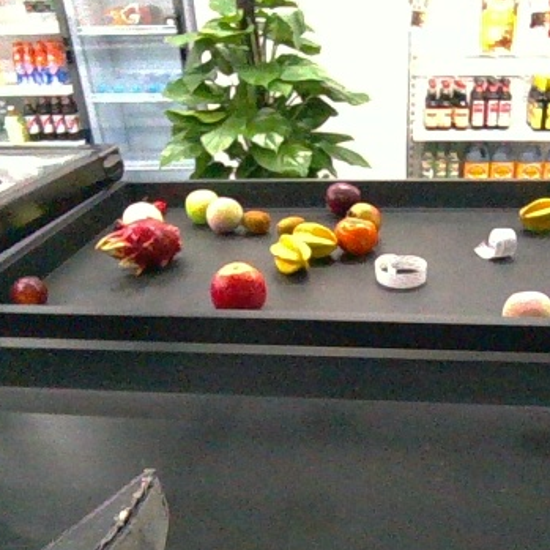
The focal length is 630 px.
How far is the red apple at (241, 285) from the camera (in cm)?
102.7
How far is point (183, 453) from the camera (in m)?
0.766
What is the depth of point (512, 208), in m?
1.501
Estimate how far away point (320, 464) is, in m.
0.743
